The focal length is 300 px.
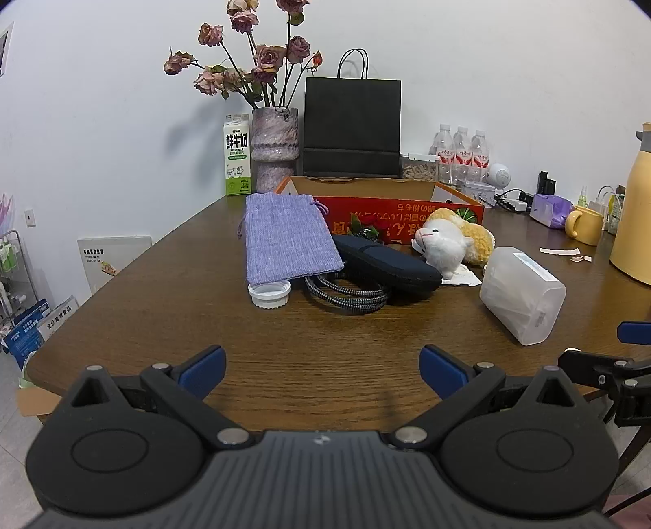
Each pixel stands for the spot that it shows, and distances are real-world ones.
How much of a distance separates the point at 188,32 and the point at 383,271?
3.334ft

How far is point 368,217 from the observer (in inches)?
16.95

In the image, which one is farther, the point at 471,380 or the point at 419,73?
the point at 419,73

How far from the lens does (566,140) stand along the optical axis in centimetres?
76.8

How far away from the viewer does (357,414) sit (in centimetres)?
17.6

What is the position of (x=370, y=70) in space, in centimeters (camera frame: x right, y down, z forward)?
(14.0, -59.9, 74.8)

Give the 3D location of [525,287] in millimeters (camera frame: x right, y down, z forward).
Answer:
(176, 13, 223)

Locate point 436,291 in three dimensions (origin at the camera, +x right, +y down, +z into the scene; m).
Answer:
(0.125, 0.021, 0.319)

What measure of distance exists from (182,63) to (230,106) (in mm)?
238

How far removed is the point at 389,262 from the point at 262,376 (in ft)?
0.515

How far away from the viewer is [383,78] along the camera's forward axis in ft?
2.483

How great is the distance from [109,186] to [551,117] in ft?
5.403

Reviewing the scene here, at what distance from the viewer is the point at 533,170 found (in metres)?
0.834

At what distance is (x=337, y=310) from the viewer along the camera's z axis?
0.939 feet

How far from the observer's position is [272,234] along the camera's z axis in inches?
13.30

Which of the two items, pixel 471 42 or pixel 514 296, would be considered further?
pixel 471 42

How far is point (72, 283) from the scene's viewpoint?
3.620ft

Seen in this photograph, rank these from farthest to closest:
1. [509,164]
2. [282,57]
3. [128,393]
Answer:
[509,164] > [282,57] > [128,393]

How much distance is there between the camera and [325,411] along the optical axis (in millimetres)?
179

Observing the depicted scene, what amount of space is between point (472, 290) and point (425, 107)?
711 millimetres

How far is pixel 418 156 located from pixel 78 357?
82.5cm

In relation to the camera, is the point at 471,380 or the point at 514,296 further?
the point at 514,296

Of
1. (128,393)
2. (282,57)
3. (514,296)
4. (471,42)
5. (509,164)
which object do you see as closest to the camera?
(128,393)
